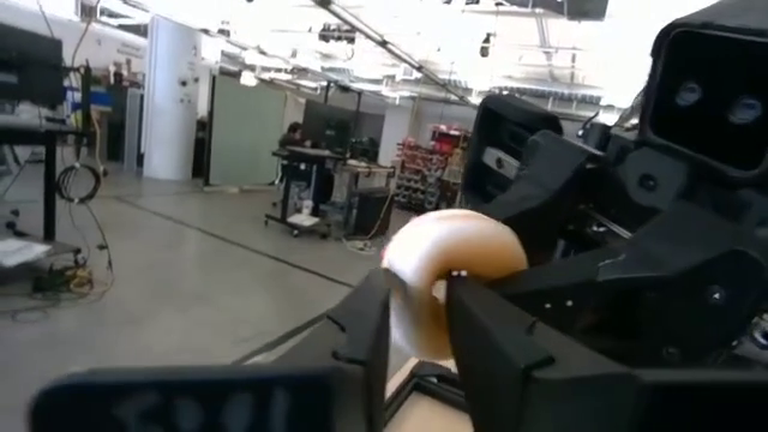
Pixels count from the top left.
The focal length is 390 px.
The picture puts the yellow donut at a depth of 110 mm.
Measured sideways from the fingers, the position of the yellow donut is 8 mm to the right.
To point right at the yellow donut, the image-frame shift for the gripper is up.
